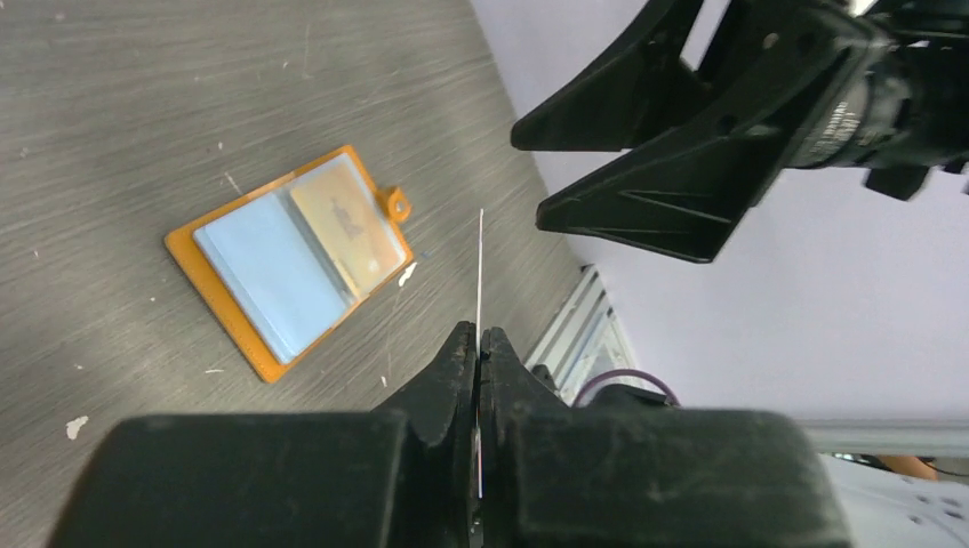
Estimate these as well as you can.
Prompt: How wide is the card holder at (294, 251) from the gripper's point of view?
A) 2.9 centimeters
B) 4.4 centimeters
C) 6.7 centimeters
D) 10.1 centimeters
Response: D) 10.1 centimeters

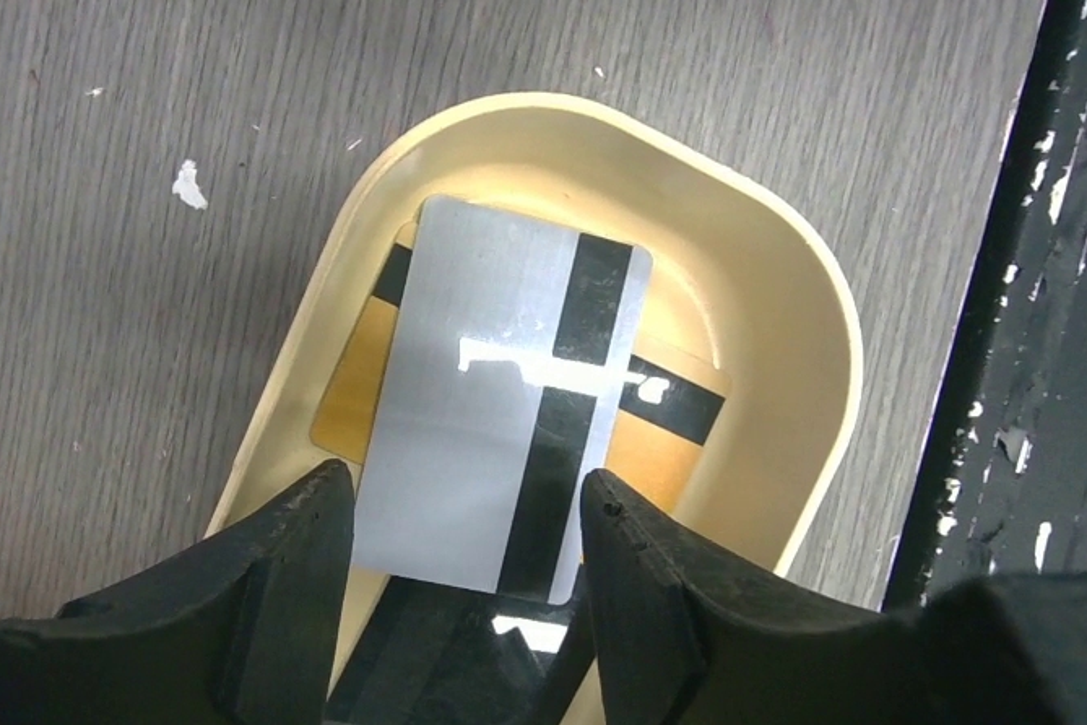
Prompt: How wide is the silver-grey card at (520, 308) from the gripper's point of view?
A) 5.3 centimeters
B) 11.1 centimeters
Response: A) 5.3 centimeters

